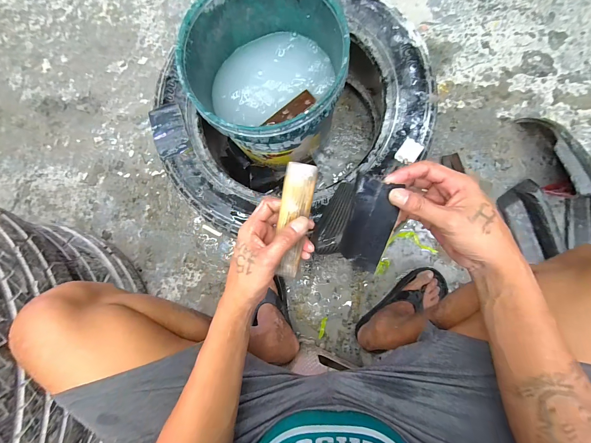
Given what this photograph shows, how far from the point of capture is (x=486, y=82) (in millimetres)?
768

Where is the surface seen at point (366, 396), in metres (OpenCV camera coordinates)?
(0.103, 0.255, 0.395)

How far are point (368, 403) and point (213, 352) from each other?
0.787 ft

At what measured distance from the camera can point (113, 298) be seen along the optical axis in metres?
0.390

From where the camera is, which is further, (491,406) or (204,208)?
(204,208)

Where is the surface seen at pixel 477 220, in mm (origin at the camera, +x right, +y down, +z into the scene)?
(177, -1, 264)

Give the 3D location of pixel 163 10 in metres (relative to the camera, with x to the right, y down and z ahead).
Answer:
(-0.436, -0.700, 0.900)

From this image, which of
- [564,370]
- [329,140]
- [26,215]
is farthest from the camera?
[26,215]

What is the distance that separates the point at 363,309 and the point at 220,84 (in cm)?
64.2

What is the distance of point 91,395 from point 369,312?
56.8 centimetres

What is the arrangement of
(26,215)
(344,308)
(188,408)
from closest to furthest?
(188,408) < (344,308) < (26,215)

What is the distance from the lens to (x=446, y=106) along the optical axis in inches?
30.01

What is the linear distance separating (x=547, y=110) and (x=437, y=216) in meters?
0.776

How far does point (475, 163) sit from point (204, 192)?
0.700 metres

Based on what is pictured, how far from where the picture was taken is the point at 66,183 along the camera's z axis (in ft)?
2.854

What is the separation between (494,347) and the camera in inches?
11.30

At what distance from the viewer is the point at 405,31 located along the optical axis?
0.558 metres

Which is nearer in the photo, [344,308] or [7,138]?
[344,308]

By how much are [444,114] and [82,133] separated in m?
1.112

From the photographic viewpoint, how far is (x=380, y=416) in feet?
1.194

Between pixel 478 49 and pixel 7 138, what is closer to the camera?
pixel 478 49

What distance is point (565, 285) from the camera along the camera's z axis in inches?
11.76

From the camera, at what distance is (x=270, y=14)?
0.583 m
